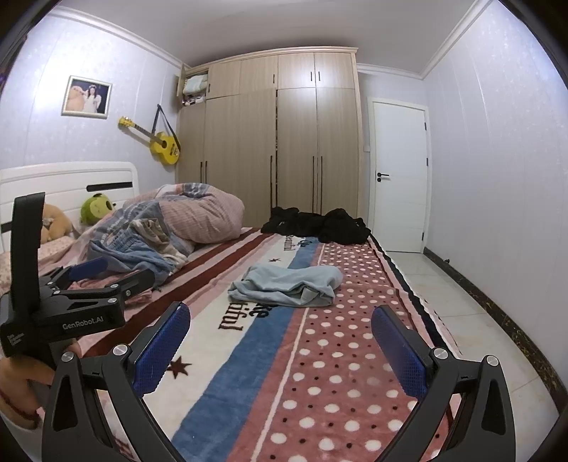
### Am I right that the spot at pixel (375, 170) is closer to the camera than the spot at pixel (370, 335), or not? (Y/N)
N

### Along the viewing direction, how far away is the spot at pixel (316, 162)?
2.06 m

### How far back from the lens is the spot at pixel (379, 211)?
2.59 m

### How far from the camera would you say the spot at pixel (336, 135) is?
1.95 m

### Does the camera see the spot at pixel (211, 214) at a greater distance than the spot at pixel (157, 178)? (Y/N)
N

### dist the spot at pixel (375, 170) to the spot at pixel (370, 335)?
2.56 m

